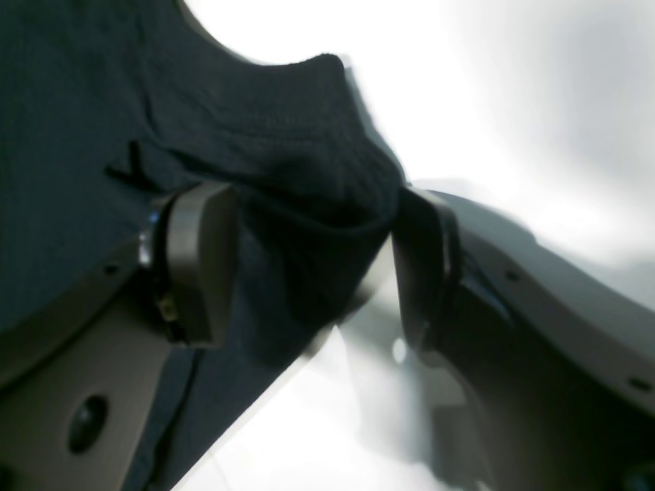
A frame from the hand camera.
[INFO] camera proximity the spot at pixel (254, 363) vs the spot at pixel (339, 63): the spot at pixel (339, 63)
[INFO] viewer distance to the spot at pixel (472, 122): 95 mm
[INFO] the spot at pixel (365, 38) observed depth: 110 mm
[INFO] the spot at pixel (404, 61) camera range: 103 mm
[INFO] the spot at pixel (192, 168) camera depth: 151 mm
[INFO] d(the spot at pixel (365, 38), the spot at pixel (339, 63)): 10 mm
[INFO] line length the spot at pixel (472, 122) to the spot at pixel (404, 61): 26 mm
